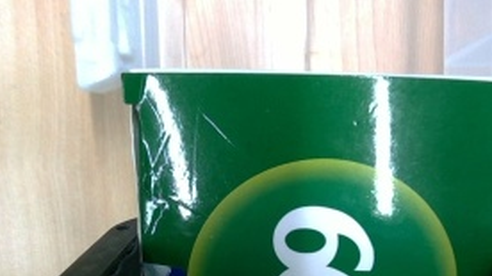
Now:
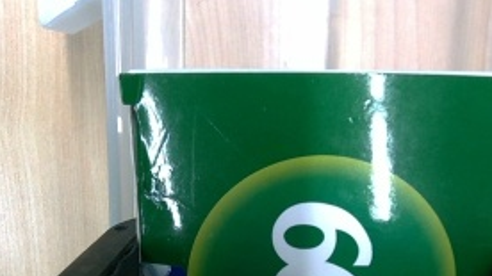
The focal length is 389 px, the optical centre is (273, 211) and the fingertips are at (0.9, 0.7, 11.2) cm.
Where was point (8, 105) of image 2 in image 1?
[42, 146]
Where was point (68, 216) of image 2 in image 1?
[93, 235]
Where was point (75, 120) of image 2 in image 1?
[98, 155]
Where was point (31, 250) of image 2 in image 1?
[62, 265]
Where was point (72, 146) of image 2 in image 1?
[95, 178]
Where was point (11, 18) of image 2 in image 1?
[45, 76]
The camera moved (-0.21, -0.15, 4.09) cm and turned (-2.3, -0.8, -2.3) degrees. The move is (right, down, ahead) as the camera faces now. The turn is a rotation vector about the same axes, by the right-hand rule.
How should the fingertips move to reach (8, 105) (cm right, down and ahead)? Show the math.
Match in image 1: (42, 146)
Lens distortion: small
Corrected for the turn = (42, 146) rotated by (2.3, 0.8, 2.3) degrees = (51, 121)
Disparity in x = 51 - 8 = 43 px
Pixels from centre = 51 - 273 = -222 px
Depth = (focal length × move right - pixels from centre × move ahead) / disparity = (389 × (-0.21) - (-222) × 4.09) / 43 = (-81.69 - (-907.98)) / 43 = 826.29 / 43 = 19.2 cm
Right of the camera ≈ -13.3 cm
Down from the camera ≈ -5.3 cm
From the fingertips = (right, down, depth) - fingertips = (-13.3, -5.3, 19.2) - (0.9, 0.7, 11.2) = (-14.2, -6.0, 8.0) cm
Between the fingers? no
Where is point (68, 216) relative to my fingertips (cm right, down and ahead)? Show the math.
Match in image 1: (93, 235)
Lens distortion: small
Corrected for the turn = (93, 235) rotated by (2.3, 0.8, 2.3) degrees = (99, 212)
Disparity in x = 99 - 68 = 31 px
Pixels from centre = 99 - 273 = -174 px
Depth = (focal length × move right - pixels from centre × move ahead) / disparity = (389 × (-0.21) - (-174) × 4.09) / 31 = (-81.69 - (-711.66)) / 31 = 629.97 / 31 = 20.3 cm
Right of the camera = (x - centre x) × depth / focal length = (68 - 273) × 20.3 / 389 = -10.7 cm
Down from the camera = (y - centre y) × depth / focal length = (216 - 211) × 20.3 / 389 = 0.3 cm
From the fingertips = (right, down, depth) - fingertips = (-10.7, 0.3, 20.3) - (0.9, 0.7, 11.2) = (-11.6, -0.4, 9.1) cm
Between the fingers? no
